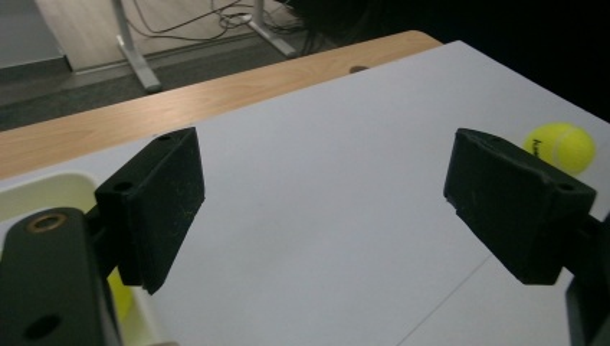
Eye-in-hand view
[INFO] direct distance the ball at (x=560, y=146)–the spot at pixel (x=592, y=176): 11.1 cm.
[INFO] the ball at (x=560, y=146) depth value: 34.0 cm.
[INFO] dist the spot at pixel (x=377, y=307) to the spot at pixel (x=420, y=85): 36.3 cm.
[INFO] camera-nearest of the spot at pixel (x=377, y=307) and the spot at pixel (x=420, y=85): The spot at pixel (x=377, y=307).
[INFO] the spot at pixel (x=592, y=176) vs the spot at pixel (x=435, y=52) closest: The spot at pixel (x=592, y=176).
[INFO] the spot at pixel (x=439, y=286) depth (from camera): 26.6 cm.
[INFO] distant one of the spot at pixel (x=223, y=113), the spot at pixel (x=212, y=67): The spot at pixel (x=212, y=67).
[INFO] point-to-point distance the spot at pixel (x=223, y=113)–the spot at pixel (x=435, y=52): 41.9 cm.
